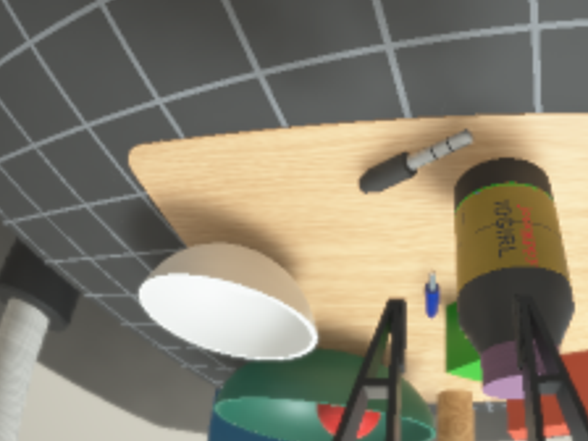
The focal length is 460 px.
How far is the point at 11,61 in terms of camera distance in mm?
194

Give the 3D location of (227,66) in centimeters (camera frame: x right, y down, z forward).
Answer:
(-2.9, -5.9, 17.4)

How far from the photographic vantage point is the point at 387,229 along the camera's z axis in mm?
233

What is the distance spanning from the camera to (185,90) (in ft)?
0.618

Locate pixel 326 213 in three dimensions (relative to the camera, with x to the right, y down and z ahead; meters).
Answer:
(0.017, -0.003, 0.233)

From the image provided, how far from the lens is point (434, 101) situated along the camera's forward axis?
0.542 feet

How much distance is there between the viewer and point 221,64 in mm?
174

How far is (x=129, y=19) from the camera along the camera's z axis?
16.5 cm

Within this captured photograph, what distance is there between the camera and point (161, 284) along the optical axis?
28.1cm

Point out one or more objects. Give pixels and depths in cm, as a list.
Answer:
- block (586, 384): 30.1 cm
- plug (408, 164): 18.2 cm
- cylinder (455, 431): 40.1 cm
- bottle (507, 263): 14.8 cm
- bowl (229, 308): 31.6 cm

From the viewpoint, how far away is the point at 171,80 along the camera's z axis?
0.185m
